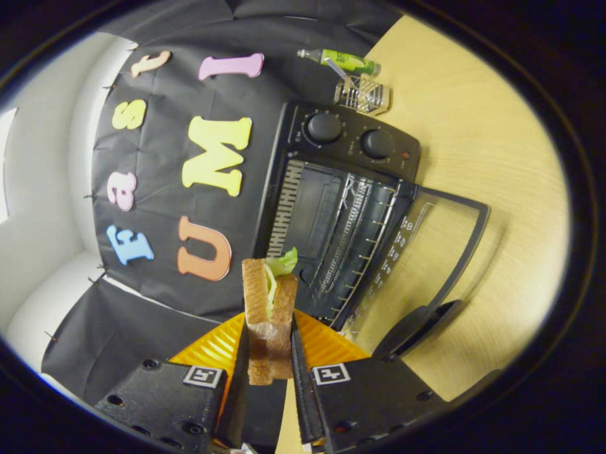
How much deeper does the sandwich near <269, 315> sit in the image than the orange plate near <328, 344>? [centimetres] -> 2.5 centimeters more distance.
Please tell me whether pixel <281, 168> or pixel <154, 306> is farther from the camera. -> I think pixel <154, 306>.
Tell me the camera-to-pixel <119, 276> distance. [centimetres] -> Pixel <119, 276> sits about 103.2 centimeters away.
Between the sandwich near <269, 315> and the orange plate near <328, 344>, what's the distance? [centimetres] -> ~4.3 centimeters
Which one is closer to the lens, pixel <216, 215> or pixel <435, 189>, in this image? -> I'd say pixel <435, 189>.
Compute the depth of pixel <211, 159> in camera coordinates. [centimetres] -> It's roughly 76.4 centimeters from the lens.
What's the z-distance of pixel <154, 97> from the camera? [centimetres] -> Somewhere near 65.1 centimeters.
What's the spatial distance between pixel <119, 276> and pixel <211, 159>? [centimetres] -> Looks like 124.4 centimeters.
